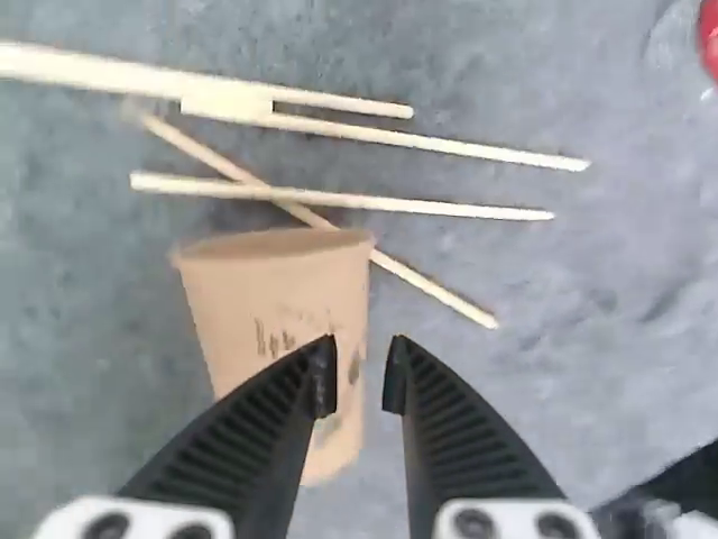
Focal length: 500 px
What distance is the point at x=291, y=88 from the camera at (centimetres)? It's 22.9 centimetres away.
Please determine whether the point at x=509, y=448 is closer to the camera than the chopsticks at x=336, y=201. Yes
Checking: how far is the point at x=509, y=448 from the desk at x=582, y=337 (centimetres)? roughly 19.4 centimetres
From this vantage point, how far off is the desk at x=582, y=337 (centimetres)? It's roughly 26.6 centimetres from the lens.
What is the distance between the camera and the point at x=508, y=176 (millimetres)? I'd estimate 253 millimetres.
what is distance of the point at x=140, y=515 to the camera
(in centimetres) Looks like 7.2 centimetres.
